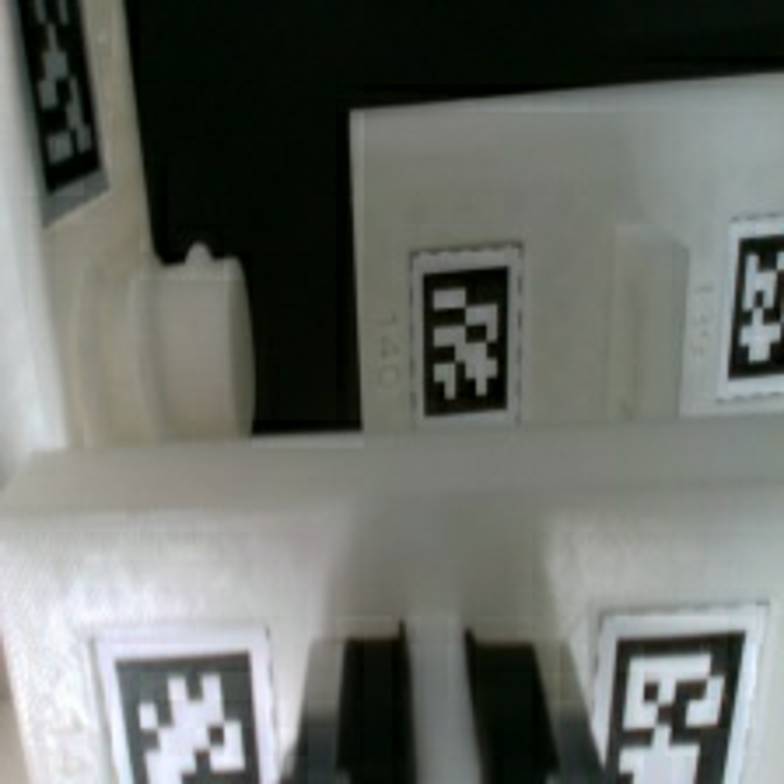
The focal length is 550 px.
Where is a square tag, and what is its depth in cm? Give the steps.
Location: (467, 302)
Edge pixels: (414, 336), (519, 336)
Span in the image = 519 - 414 = 105 px
True span ≈ 2.4 cm
Distance from the camera = focal length × true span / span in the image = 550 × 2.4 / 105 = 12.6 cm
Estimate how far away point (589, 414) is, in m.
0.133
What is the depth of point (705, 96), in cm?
12.4
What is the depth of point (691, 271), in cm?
12.8
